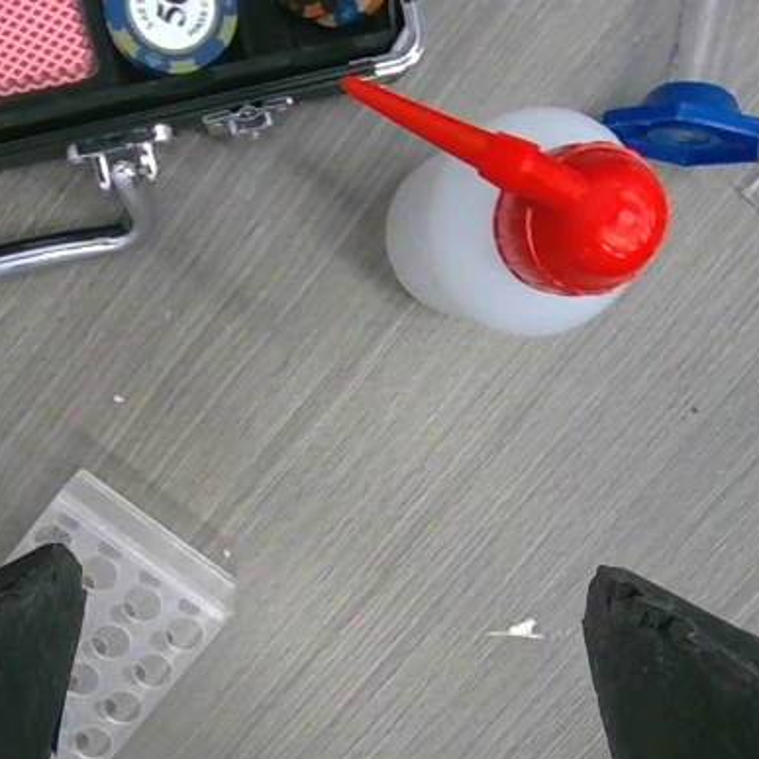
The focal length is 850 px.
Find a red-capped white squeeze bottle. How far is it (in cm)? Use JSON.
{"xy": [524, 226], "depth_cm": 18.6}
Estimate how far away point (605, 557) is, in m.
0.35
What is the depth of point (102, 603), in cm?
30.3
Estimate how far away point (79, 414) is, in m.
0.32
